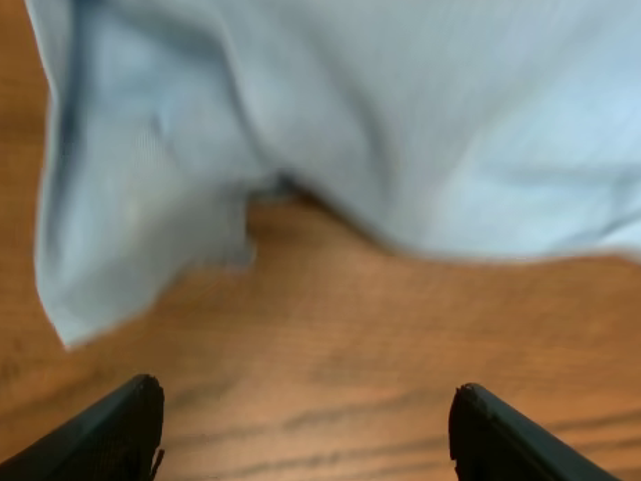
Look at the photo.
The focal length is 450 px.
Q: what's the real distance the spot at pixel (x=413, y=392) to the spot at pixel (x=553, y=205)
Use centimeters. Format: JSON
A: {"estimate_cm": 8.6}
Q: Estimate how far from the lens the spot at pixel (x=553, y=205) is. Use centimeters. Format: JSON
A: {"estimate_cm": 16.4}
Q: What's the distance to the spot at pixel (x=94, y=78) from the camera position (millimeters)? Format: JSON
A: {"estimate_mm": 145}
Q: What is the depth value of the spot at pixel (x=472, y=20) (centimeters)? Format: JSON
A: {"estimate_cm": 12.5}
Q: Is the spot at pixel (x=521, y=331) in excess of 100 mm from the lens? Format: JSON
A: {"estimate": true}
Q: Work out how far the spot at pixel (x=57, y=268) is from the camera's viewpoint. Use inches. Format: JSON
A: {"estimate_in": 5.3}
